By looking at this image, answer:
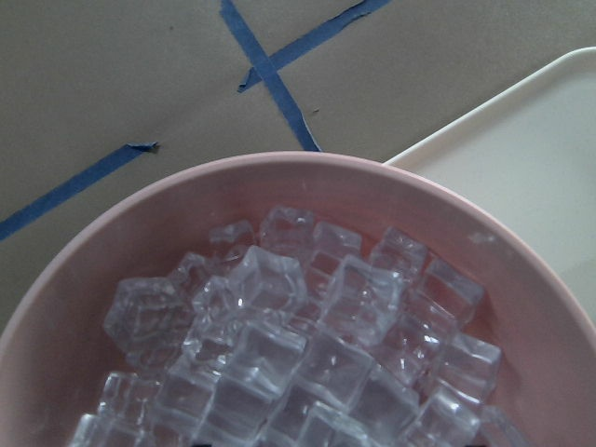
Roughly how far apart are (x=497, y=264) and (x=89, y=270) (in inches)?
7.47

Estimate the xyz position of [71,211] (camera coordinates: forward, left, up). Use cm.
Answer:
(24.8, 13.1, 0.6)

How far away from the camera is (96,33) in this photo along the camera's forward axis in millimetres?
258

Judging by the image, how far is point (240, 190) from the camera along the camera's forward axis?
20.1 centimetres

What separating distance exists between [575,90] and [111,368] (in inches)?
10.72

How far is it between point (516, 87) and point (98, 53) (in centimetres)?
24.0

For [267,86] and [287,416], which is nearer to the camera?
[287,416]

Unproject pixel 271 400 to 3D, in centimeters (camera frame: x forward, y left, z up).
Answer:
(15.2, 1.0, -6.3)

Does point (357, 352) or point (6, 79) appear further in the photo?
point (6, 79)

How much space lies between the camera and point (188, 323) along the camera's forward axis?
0.606 ft

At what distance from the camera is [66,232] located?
247mm

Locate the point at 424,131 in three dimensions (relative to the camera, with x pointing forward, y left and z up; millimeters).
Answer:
(238, -69, 50)

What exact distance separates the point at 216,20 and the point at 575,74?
20.3 cm

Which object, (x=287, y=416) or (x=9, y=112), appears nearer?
(x=287, y=416)

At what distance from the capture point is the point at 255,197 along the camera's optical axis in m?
0.201

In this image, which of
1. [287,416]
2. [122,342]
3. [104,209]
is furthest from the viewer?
[104,209]

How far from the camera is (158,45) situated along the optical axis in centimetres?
25.5

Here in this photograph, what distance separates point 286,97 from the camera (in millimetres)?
246

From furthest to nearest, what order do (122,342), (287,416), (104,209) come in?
(104,209) → (122,342) → (287,416)

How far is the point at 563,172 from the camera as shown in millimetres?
227

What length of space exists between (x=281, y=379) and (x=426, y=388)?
2.34 inches

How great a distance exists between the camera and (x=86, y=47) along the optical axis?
258 millimetres

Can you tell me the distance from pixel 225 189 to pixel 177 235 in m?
0.031
